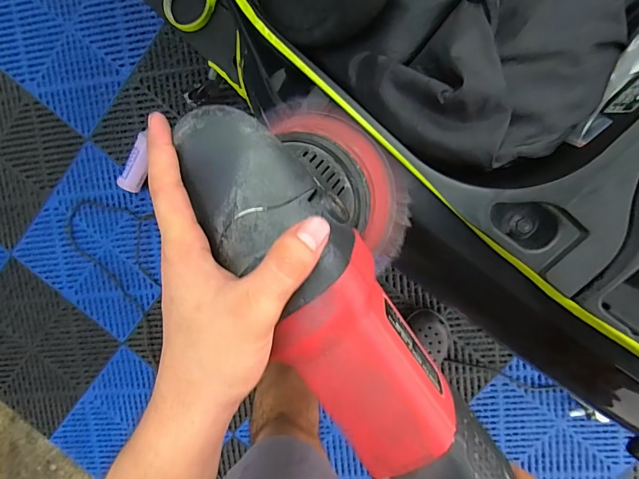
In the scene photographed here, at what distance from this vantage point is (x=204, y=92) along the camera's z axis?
0.894m

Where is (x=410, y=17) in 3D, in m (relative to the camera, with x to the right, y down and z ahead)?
(0.068, -0.167, 0.305)

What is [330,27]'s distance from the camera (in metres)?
0.302

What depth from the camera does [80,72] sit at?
968mm

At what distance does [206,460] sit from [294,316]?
92 mm

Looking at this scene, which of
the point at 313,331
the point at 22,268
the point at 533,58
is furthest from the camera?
the point at 22,268

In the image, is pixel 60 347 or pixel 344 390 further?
pixel 60 347

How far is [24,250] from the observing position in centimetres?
103.7

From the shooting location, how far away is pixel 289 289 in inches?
7.59

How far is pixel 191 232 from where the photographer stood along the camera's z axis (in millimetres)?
221

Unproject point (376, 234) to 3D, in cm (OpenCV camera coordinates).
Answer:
(4.3, -0.4, 32.4)

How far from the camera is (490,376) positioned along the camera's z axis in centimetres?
108.0

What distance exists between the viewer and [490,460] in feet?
0.758

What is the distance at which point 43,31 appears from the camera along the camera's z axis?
94.6 centimetres

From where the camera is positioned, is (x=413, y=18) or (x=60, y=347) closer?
(x=413, y=18)

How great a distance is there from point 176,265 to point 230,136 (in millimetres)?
78

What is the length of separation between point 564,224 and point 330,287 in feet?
0.601

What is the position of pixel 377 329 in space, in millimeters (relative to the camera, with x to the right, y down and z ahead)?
(30, 47, 224)

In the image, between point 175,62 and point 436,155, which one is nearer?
point 436,155

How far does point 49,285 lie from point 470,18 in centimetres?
117.3

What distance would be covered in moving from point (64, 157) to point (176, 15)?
55.2 cm

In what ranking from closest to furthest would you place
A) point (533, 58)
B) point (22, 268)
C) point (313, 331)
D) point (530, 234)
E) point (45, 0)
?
point (313, 331) < point (533, 58) < point (530, 234) < point (45, 0) < point (22, 268)

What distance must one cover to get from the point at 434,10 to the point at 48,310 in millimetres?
1190
